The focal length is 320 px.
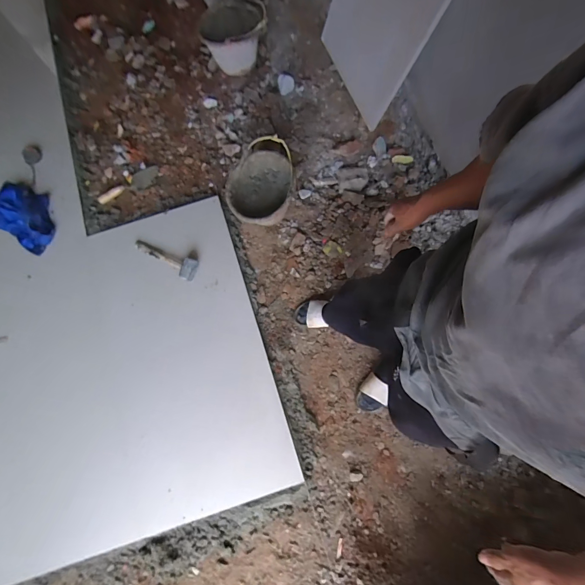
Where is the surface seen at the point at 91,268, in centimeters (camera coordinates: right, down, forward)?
(-84.6, -10.3, 135.7)

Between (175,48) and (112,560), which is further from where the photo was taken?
(175,48)

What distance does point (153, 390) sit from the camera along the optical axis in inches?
50.21

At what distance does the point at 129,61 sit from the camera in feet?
5.626

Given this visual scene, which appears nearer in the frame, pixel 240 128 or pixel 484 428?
pixel 484 428

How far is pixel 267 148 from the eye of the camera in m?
1.231

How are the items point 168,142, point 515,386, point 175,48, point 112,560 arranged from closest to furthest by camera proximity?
point 515,386, point 112,560, point 168,142, point 175,48

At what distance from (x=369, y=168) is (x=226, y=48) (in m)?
0.866

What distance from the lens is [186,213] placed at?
1.380 m

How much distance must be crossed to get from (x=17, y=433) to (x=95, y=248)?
0.771 metres

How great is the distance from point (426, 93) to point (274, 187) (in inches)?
31.82

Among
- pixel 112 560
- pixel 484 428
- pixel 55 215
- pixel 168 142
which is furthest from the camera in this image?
pixel 168 142

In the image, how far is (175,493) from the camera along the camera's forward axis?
1145mm

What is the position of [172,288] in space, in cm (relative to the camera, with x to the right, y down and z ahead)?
(-48.7, -1.8, 130.7)

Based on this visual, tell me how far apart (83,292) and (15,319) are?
28.1 cm

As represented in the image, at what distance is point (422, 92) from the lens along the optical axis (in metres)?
1.416

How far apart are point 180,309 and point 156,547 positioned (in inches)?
33.23

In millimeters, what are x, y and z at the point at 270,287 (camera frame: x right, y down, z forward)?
(-90, -20, 1330)

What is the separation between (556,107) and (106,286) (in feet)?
4.896

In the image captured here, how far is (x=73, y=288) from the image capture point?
135.0 cm

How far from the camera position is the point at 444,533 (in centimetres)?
109.9

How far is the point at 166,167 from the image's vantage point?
5.014ft
